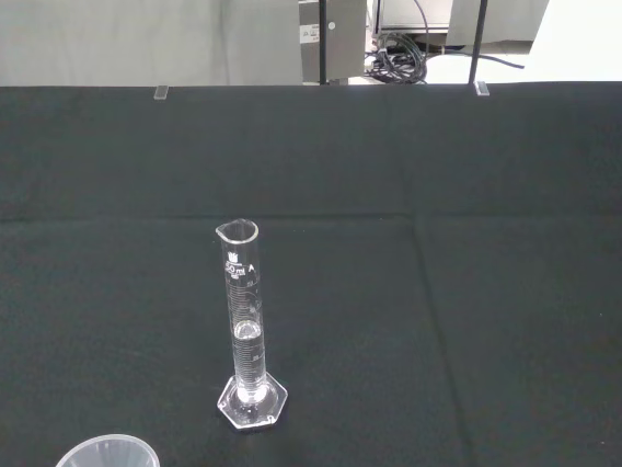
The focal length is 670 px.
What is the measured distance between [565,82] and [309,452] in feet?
2.595

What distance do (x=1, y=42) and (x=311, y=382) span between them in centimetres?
183.8

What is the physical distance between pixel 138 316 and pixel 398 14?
2231 millimetres

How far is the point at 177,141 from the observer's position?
0.936 m

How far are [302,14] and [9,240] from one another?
162.5 cm

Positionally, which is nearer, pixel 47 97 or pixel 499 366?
pixel 499 366

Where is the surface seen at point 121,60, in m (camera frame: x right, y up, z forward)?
(-0.589, 0.536, 2.097)

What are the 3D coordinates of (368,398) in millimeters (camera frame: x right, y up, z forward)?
(52, -149, 603)

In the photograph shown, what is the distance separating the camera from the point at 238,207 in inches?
32.27

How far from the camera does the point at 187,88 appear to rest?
3.459 feet

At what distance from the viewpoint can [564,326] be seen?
2.210 feet

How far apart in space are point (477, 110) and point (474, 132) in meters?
0.067

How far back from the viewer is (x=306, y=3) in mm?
2171

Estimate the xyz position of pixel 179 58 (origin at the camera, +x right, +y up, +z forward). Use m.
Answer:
(-0.411, 0.546, 2.104)

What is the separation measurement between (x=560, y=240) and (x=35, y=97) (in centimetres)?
78.0

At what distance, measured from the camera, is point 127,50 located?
6.817 ft

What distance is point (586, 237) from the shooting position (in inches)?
30.79

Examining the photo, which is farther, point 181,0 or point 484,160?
point 181,0

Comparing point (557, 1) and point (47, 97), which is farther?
point (557, 1)

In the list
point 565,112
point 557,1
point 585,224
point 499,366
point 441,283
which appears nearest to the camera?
point 499,366

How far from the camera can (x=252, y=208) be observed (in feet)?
2.684

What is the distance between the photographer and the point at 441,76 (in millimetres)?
2494

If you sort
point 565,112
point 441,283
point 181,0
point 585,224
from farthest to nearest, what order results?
1. point 181,0
2. point 565,112
3. point 585,224
4. point 441,283
